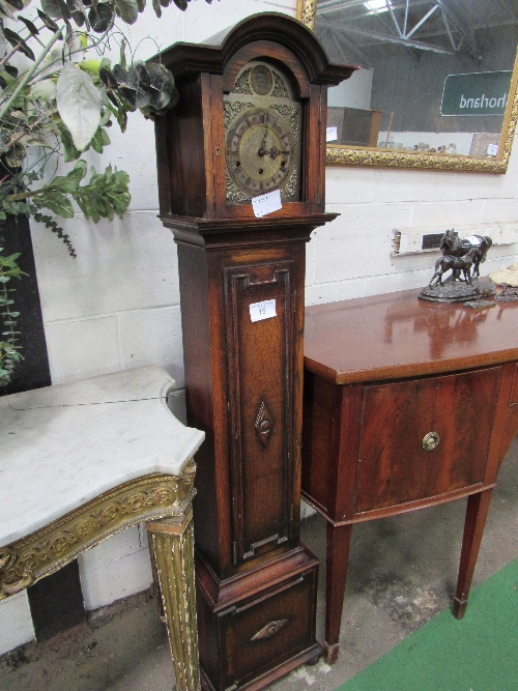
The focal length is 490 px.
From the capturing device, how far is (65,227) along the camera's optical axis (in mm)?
1143

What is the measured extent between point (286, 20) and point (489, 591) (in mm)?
1677

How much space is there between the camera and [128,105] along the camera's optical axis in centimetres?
76

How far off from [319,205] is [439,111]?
106 centimetres

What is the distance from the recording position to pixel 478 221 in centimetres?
201

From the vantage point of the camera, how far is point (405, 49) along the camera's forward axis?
5.21 ft

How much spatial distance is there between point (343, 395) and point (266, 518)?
36 centimetres

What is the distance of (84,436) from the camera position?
2.97ft

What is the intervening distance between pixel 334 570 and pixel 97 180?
1079mm

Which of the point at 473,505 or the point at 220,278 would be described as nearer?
the point at 220,278

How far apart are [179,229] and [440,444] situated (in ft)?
2.61

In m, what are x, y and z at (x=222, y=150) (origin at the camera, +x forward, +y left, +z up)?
(0.85, 0.06, 0.34)

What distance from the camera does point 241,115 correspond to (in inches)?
34.4

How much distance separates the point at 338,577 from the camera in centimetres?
125

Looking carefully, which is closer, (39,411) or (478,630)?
(39,411)

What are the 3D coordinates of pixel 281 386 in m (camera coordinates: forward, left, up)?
(1.08, -0.05, -0.09)

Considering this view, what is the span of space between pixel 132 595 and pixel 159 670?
26 cm

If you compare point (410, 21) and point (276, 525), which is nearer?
point (276, 525)

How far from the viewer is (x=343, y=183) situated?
156 centimetres

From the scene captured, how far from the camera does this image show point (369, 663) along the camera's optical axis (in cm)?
132

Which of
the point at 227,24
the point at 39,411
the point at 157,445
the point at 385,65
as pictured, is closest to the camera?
the point at 157,445

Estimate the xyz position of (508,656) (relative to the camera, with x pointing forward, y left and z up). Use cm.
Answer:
(134, -69, -86)

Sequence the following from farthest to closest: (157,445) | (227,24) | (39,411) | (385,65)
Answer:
1. (385,65)
2. (227,24)
3. (39,411)
4. (157,445)
